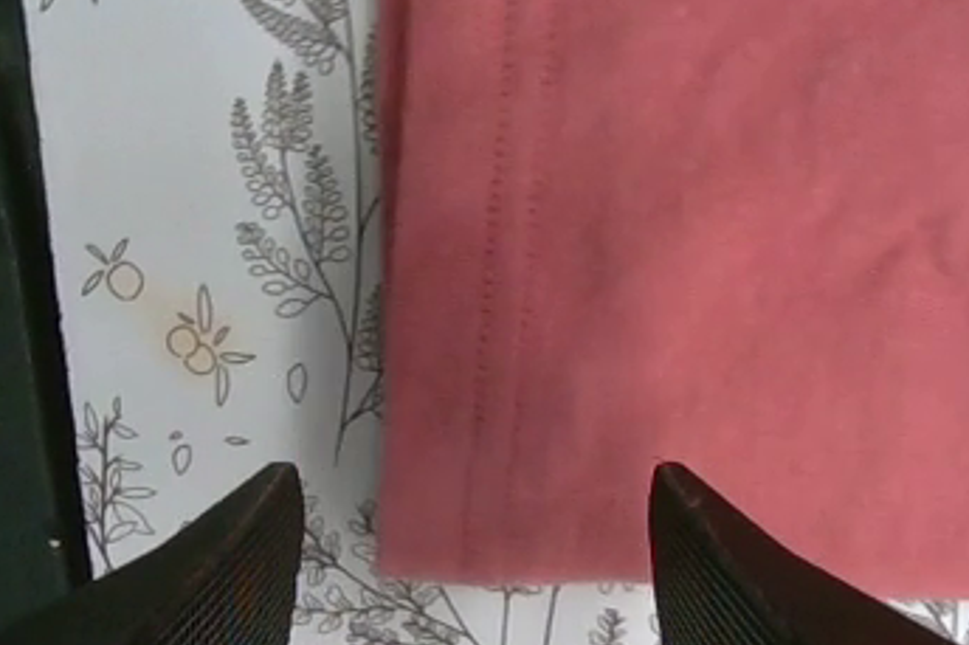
To be level with the fabric seen at 885,133, the gripper must still advance 49 millimeters.
In the left-right direction, the fabric seen at 885,133 is displaced from the claw by 61 millimeters to the right.
